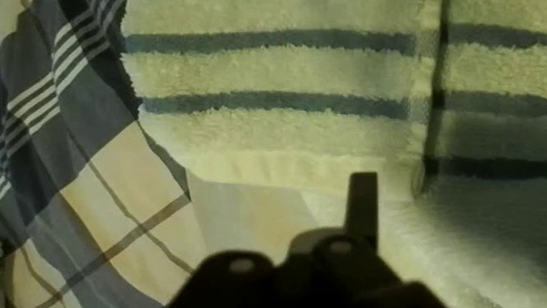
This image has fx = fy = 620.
[request] Which is farther from the spot the photo was taken from, the surface at (98, 76) or the towel located at (284, 14)?
[reply] the surface at (98, 76)
[request] Give me the range from the camera to the surface at (327, 64).
[reply] 0.219 m
[request] The surface at (31, 305) — depth?
[reply] 0.825 m
[request] Which object lies further away from the lens, the surface at (60, 249) or the surface at (36, 2)?
[reply] the surface at (60, 249)
[request] Which of these is closer to the viewer: the surface at (407, 66) or the surface at (376, 273)?
[reply] the surface at (376, 273)
